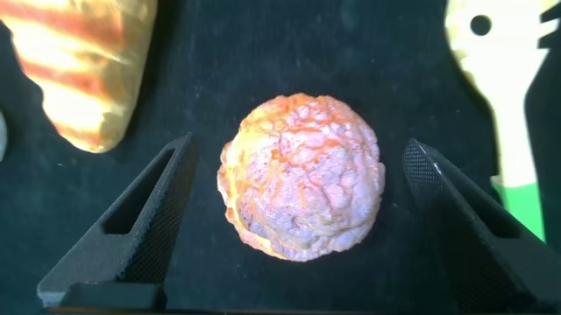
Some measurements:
What's the depth to the spot at (x=534, y=191)?
13.0 cm
What's the distance from my viewpoint to the spot at (x=61, y=80)?
12.9 cm
From this vantage point, how far off is the spot at (x=346, y=67)?
14.0 cm
Let me know the depth of the spot at (x=529, y=114).
13.2 cm
Who's closer to the camera, the spot at (x=364, y=73) or the spot at (x=291, y=167)?
The spot at (x=291, y=167)
What's the distance to the spot at (x=234, y=125) from the camera position?
15.3 cm
